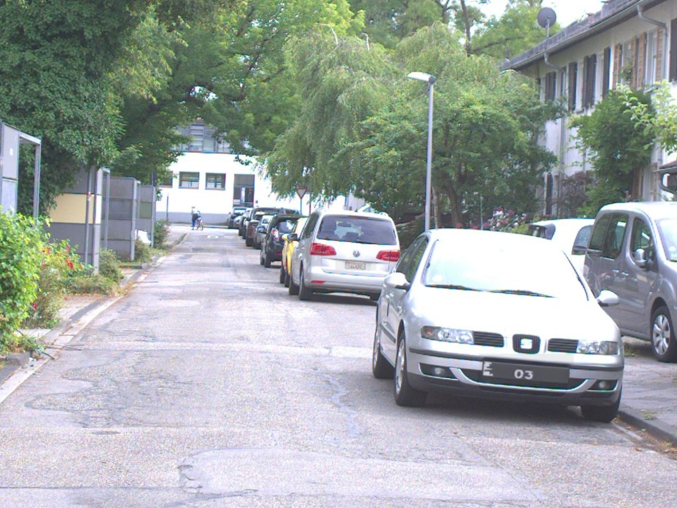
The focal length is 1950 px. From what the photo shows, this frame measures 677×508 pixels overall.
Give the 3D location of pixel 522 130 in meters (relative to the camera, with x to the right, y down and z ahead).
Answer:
(4.32, -2.87, 45.92)

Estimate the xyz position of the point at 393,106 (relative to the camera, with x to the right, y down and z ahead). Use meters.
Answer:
(1.40, -3.72, 49.74)

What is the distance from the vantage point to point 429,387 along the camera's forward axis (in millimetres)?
15050

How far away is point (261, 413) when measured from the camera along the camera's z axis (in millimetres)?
14320

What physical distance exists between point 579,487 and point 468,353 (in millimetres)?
3353

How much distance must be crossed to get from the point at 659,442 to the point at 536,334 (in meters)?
1.20

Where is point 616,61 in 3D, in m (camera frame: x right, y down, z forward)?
(6.52, -4.50, 46.14)

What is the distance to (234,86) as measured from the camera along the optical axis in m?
72.1

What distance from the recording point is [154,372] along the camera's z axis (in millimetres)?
17789

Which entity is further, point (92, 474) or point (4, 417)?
point (4, 417)

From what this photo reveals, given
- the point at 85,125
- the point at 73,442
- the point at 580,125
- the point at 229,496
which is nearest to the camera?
the point at 229,496

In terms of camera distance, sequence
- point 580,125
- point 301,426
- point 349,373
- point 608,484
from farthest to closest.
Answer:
1. point 580,125
2. point 349,373
3. point 301,426
4. point 608,484

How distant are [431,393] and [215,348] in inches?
236

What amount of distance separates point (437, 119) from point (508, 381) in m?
30.6

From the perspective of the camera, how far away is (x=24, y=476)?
10.9 metres

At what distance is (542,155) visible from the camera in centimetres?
4595

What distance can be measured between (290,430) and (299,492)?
301cm

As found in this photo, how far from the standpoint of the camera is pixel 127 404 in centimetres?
1501

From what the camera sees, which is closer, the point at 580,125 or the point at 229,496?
the point at 229,496

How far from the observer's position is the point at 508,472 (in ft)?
38.8

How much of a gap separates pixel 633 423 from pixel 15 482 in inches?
251

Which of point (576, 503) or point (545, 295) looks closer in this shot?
point (576, 503)

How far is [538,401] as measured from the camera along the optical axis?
48.3 feet
